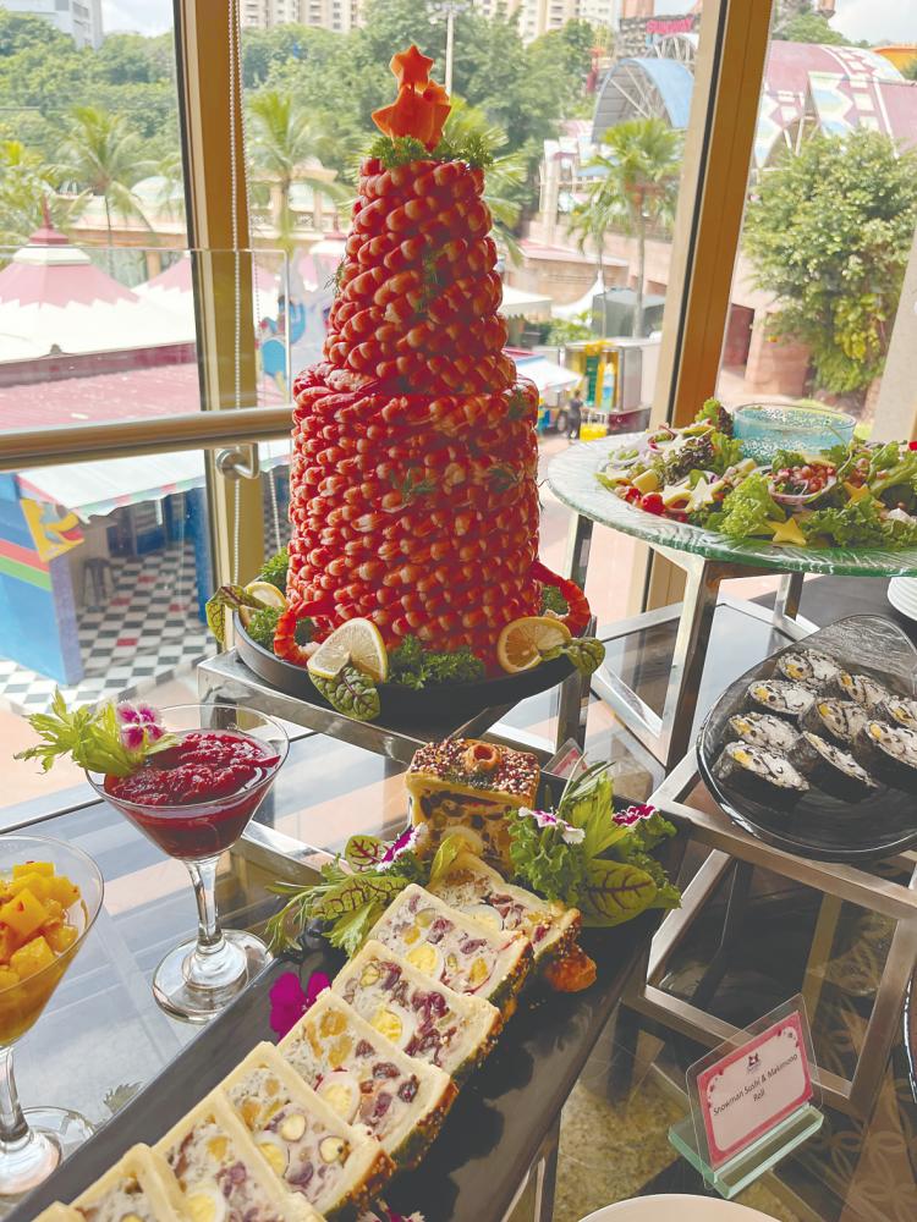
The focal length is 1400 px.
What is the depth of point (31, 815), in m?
1.081
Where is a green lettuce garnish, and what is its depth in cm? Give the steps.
Position in the image: (593, 853)
Endpoints: (511, 813), (680, 896)
Size in the image = √((680 − 511)² + (896 − 813)²) = 188 px
Real size ≈ 11.1 cm
Distance = focal length × real size ÷ size in the image = 1400 × 11.1 ÷ 188 = 82.7 cm
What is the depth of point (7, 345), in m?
1.014
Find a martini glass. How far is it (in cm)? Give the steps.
Position in the image: (202, 851)
Endpoints: (199, 1022), (212, 704)
Size in the image = √((212 − 199)² + (1022 − 704)²) = 318 px
Real size ≈ 20.1 cm
Distance = focal length × real size ÷ size in the image = 1400 × 20.1 ÷ 318 = 88.5 cm
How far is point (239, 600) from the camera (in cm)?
99.1
